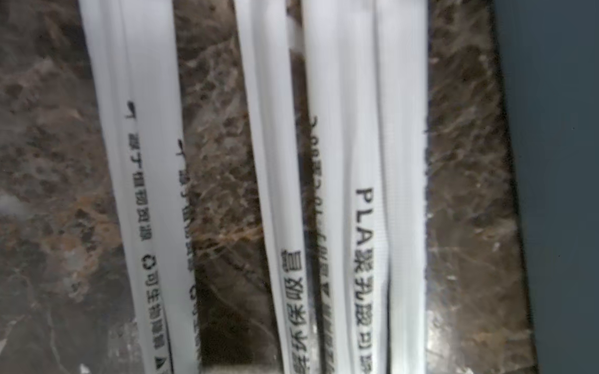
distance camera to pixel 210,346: 10.1 cm
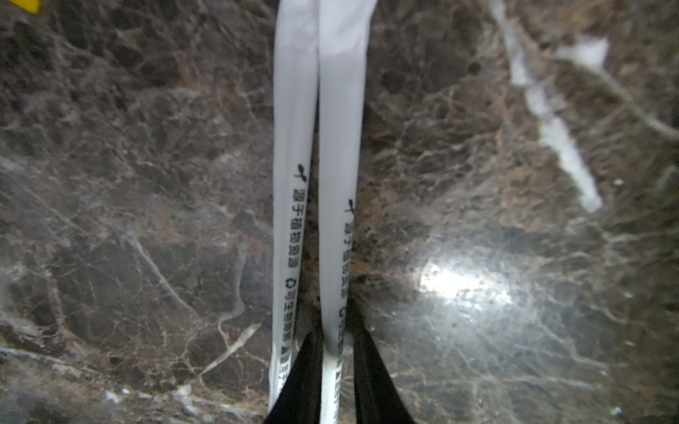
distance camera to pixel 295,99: 6.9 cm
